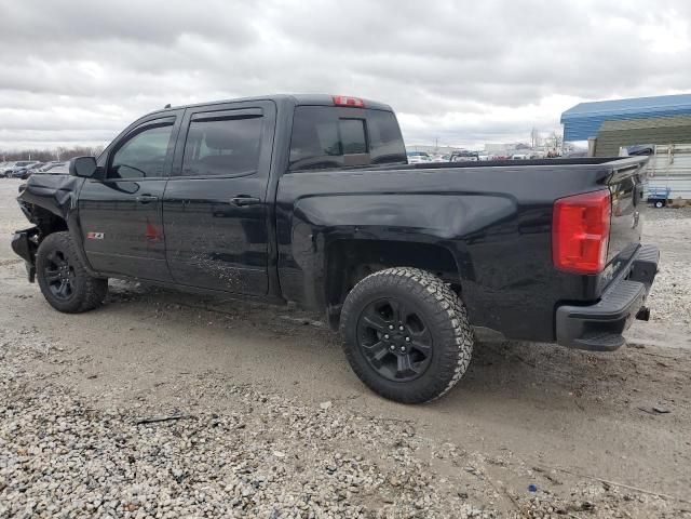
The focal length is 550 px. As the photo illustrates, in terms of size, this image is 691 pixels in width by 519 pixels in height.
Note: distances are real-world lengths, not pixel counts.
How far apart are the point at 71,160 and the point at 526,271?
3.91m

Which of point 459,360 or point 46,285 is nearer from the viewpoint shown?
point 459,360

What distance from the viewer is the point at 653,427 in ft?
10.0

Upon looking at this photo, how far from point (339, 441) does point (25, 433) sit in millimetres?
1743

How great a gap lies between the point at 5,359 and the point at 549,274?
3.92 m

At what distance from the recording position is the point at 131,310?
547cm

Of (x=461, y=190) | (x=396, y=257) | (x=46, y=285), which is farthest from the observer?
(x=46, y=285)

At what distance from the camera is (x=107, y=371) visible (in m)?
3.94

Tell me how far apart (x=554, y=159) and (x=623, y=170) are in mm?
789

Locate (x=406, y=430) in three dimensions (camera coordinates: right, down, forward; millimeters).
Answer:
(343, 962, 3070)

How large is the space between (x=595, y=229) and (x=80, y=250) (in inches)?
173

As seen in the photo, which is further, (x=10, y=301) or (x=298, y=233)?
(x=10, y=301)

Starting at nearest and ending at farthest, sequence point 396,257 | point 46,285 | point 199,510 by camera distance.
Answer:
point 199,510 < point 396,257 < point 46,285

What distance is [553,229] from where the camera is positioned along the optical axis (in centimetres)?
273

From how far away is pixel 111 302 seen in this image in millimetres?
5777

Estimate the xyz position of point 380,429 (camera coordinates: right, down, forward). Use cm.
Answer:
(20, 96, 308)

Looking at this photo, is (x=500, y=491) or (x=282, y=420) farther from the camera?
(x=282, y=420)

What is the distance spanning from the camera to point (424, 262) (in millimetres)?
3447

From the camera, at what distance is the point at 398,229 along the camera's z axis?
10.4 feet

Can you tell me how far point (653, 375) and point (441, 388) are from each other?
164 cm

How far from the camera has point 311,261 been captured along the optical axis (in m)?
3.59

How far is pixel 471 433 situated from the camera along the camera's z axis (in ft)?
10.0

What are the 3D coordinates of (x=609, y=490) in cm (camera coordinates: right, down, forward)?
(122, 106, 252)
